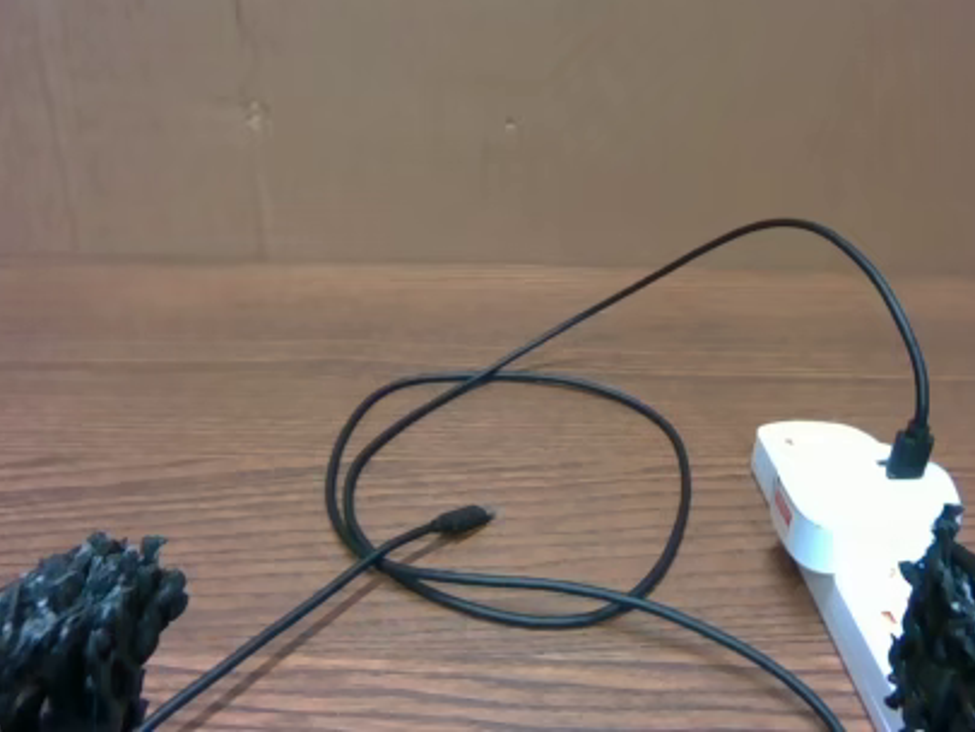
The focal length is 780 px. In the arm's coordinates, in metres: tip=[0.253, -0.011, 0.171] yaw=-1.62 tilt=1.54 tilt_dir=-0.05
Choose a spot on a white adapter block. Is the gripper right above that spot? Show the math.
White adapter block: at (851, 516)
Where the gripper would land: below the picture
Offset right in the picture ~ 0.123 m
Offset up in the picture ~ 0.161 m
Picture right, in the arm's axes = (cos(yaw), sin(yaw)) = (cos(-1.62), sin(-1.62)) = (-0.049, -0.999)
Picture up, in the arm's axes = (-sin(yaw), cos(yaw)) = (0.999, -0.049)
Move = offset right * picture right + offset up * picture up = 0.123 * (-0.049, -0.999) + 0.161 * (0.999, -0.049) = (0.155, -0.131) m
Target = tip + move = (0.253, -0.011) + (0.155, -0.131) = (0.408, -0.142) m
Length of the move = sqrt(0.155**2 + (-0.131)**2) = 0.203 m
Lined up (within 0.02 m)? 0.203 >= 0.02, so no
